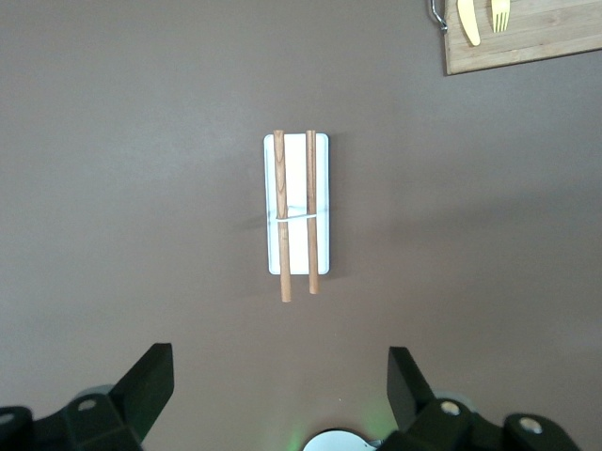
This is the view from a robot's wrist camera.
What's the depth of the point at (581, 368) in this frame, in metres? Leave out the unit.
0.670
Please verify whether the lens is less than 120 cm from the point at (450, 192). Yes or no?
yes
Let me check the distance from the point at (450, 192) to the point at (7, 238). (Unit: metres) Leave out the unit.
0.790
